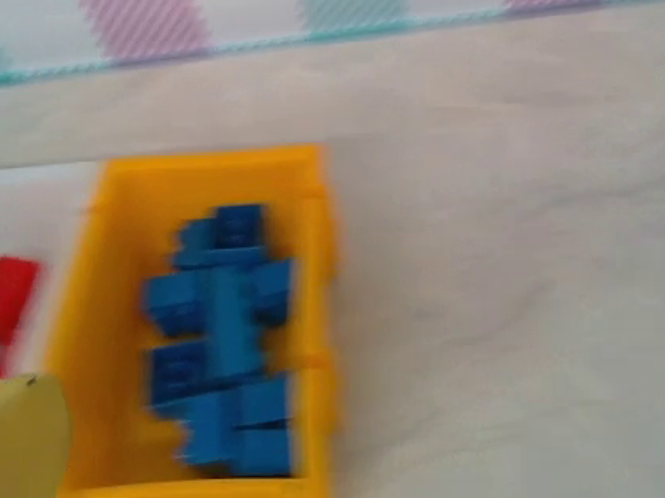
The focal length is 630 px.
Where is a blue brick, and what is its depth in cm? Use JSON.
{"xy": [207, 449], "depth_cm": 27.5}
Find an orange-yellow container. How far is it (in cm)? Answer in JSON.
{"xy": [126, 494], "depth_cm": 25.5}
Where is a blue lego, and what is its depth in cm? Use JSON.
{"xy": [264, 402], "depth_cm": 28.9}
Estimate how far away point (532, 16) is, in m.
0.542
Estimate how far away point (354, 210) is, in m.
0.402
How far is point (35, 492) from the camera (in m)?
0.085
